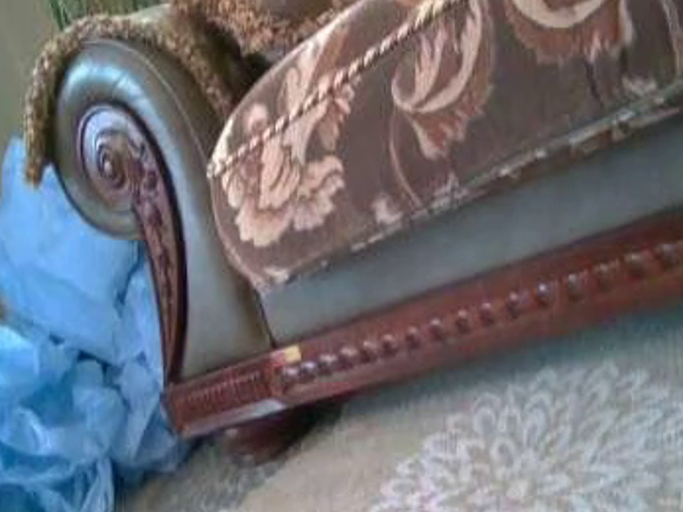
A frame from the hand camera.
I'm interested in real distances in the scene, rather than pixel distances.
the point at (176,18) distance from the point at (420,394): 60.0 centimeters.
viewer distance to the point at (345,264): 96.4 centimeters.
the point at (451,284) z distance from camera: 91.5 centimeters.
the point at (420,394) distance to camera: 108.7 centimeters.
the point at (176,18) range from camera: 105.2 centimeters.
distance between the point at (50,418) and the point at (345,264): 71.7 centimeters.
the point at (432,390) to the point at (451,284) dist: 21.4 centimeters.
